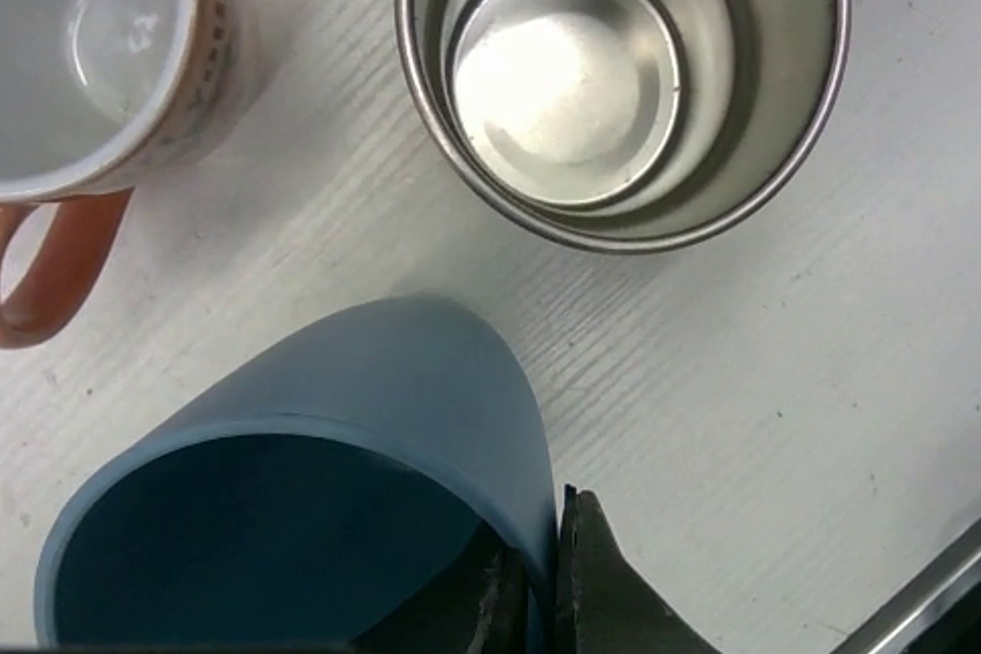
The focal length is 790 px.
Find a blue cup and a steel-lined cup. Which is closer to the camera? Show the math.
Blue cup: pixel (296, 505), depth ≈ 16.8 cm
Steel-lined cup: pixel (628, 79), depth ≈ 21.1 cm
Comparison: 16.8 < 21.1
Closer to the camera: blue cup
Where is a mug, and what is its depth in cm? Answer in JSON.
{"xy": [87, 41], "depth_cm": 18.9}
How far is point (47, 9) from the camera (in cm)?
18.7
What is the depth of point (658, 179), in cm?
21.1
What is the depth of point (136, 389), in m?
0.212
